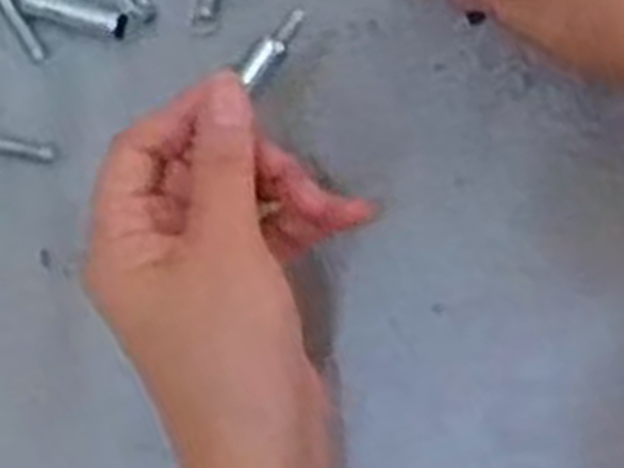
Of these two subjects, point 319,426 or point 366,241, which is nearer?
point 319,426

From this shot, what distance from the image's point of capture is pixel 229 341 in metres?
0.42

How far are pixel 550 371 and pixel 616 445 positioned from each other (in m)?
0.03

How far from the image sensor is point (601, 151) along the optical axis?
0.50 m

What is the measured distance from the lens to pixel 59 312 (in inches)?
20.08

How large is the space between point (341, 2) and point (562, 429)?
181mm

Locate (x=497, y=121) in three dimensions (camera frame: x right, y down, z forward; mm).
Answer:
(68, -41, 513)

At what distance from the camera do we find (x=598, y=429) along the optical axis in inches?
18.72

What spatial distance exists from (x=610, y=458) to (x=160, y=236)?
169 millimetres

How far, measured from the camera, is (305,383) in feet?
1.42

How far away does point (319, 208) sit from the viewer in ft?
1.48

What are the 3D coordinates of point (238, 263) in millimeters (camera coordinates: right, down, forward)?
(-22, 9, 431)

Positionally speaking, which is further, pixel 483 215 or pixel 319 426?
pixel 483 215

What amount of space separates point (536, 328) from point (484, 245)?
0.04 meters

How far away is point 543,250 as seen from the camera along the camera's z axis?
0.49 metres

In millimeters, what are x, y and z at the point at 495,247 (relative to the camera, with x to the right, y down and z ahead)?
(66, 5, 499)

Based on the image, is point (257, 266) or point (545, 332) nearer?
point (257, 266)

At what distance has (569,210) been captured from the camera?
1.632 feet

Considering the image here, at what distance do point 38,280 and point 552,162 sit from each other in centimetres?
18.9

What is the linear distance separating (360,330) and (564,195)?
3.44 inches

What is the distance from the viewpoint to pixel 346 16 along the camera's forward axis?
0.53 m
